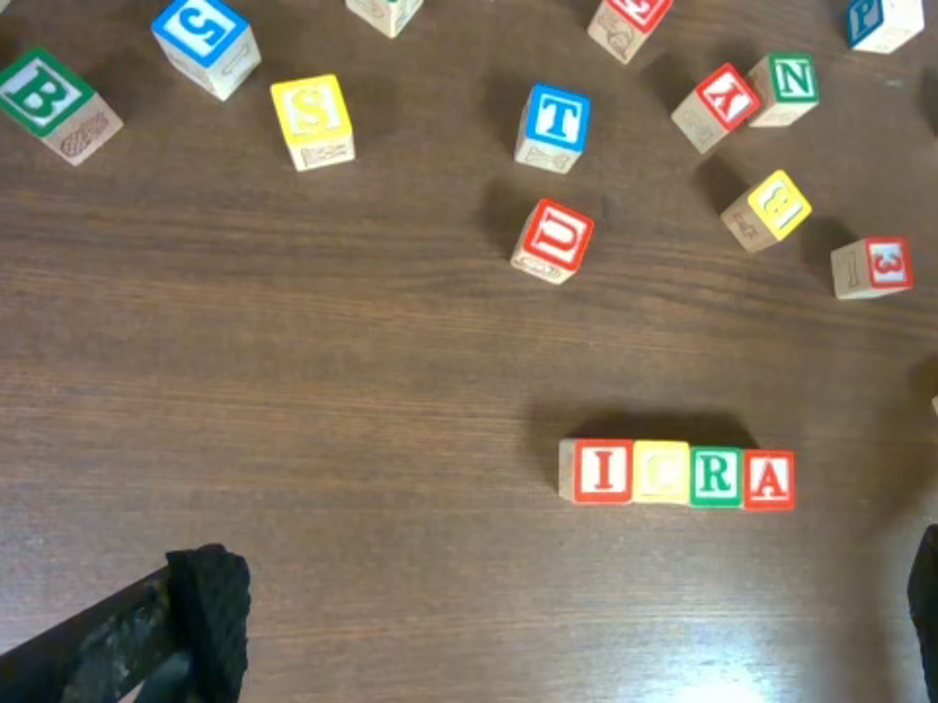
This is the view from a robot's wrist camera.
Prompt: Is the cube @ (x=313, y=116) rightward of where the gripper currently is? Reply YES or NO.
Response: NO

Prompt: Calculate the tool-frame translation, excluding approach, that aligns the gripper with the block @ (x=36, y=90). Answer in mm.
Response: 221 mm left and 55 mm up

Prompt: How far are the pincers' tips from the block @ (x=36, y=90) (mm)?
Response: 313 mm

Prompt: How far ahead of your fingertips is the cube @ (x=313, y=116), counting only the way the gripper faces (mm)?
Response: 241 mm

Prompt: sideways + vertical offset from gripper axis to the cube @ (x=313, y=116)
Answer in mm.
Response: 114 mm left and 42 mm up

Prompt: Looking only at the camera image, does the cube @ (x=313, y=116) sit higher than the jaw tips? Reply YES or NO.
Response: YES

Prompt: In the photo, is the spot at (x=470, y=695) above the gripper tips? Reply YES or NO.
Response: NO

